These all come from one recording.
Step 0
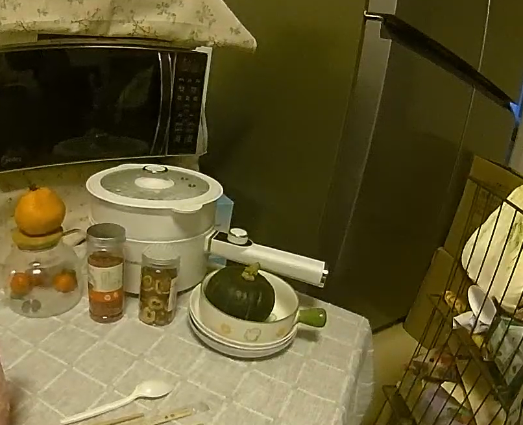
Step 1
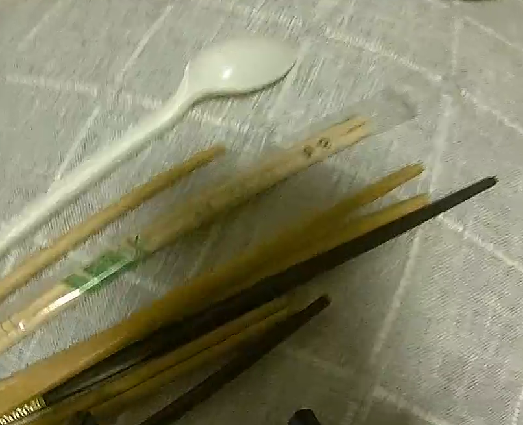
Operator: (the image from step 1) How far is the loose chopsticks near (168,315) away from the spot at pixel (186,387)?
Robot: 2.5 centimeters
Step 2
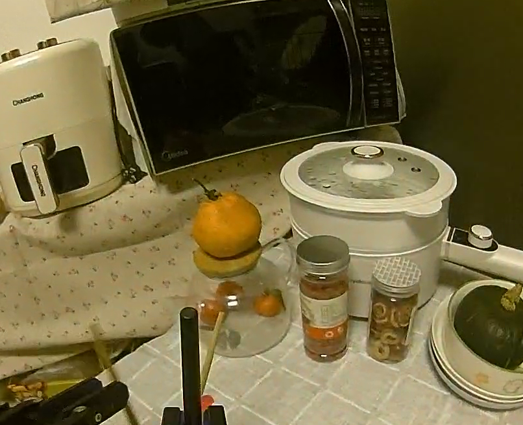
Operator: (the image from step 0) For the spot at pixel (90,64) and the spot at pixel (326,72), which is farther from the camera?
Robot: the spot at pixel (326,72)
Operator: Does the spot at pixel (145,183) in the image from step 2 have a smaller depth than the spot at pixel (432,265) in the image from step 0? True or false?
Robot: true
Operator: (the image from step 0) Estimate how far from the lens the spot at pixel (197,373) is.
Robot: 51.3 centimeters
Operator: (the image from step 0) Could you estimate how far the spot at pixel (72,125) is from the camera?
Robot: 70.6 centimeters
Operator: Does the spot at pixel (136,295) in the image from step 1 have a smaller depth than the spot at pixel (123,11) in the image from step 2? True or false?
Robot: true
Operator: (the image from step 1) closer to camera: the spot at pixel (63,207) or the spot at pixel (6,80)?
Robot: the spot at pixel (63,207)
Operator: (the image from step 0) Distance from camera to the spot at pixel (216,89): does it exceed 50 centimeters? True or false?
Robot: true
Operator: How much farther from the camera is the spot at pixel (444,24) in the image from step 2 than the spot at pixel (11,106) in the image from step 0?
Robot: 9.3 centimeters
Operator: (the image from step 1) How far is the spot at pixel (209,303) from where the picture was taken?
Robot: 13.0 centimeters
